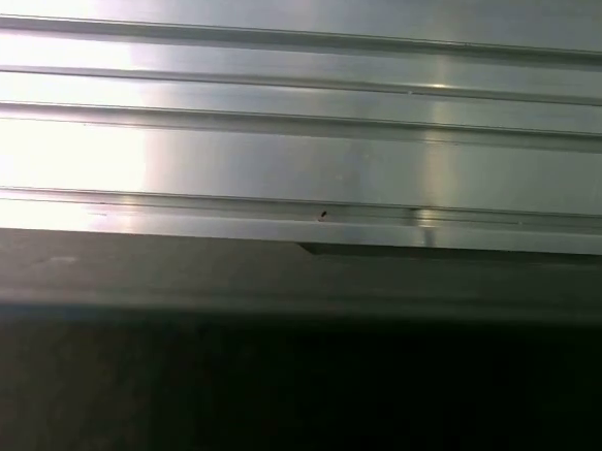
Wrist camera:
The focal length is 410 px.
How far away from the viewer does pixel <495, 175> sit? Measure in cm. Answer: About 21.4 cm
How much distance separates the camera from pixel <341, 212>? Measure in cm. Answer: About 21.2 cm
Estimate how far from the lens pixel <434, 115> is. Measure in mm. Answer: About 206 mm
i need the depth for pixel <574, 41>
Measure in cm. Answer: About 19.3 cm
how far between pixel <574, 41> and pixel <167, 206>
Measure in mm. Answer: About 212 mm
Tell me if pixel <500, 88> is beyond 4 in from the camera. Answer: Yes
